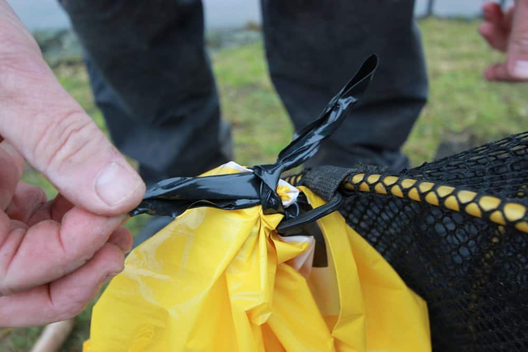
(1) What depth would a depth sensor at the camera report for the black fabric strap at (325, 180)?
Solution: ~25.1 centimetres
(2) What's the as-the-crow-flies distance from the black fabric strap at (325, 180) to the twisted black tape at (261, 175)?
Solution: ~2.7 centimetres
